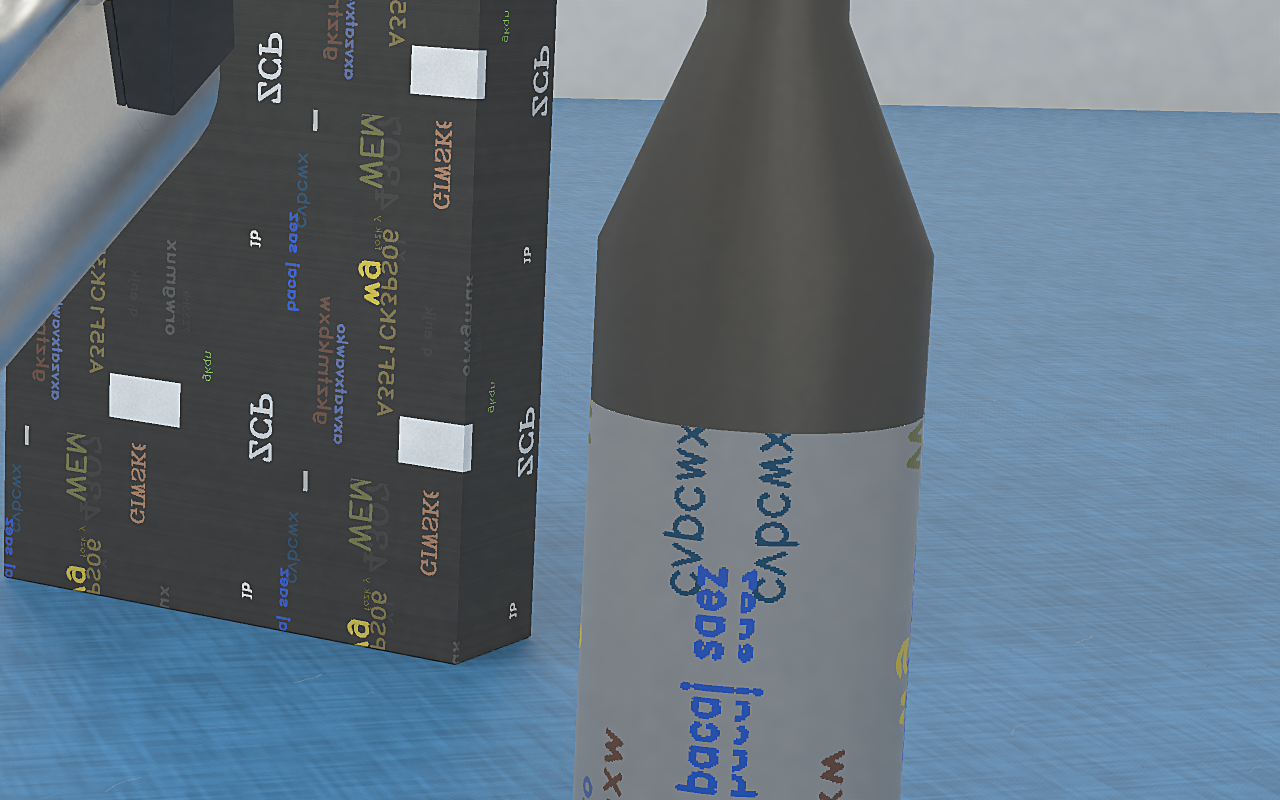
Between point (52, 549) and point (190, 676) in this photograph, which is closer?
point (190, 676)

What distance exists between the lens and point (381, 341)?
1.007m

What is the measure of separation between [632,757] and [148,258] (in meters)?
0.454

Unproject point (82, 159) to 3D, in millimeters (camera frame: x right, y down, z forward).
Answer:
(-94, -40, 495)

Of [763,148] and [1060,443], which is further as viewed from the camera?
[1060,443]

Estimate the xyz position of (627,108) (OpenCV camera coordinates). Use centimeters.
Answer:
(-1.6, -37.2, 375.0)

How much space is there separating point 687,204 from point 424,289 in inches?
14.60

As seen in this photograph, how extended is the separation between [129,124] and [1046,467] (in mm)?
964

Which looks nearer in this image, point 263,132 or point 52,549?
point 263,132

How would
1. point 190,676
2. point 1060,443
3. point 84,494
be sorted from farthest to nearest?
point 1060,443, point 84,494, point 190,676

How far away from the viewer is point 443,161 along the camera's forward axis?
0.985 meters

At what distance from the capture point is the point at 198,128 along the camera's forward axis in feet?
1.770

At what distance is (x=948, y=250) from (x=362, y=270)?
4.484 ft

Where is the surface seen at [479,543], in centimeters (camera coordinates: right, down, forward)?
(-5.5, 4.9, 101.2)

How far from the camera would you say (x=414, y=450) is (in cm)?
100.6

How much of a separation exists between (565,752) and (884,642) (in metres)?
0.275

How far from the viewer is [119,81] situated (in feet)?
1.545

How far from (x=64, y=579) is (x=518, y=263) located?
0.220m

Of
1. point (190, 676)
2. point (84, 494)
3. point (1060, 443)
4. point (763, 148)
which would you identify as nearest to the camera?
point (763, 148)

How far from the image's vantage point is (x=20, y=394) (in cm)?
108.9

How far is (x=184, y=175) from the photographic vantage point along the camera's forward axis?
1.039 meters

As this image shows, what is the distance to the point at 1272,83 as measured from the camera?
4.266 metres

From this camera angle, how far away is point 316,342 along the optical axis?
40.16 inches
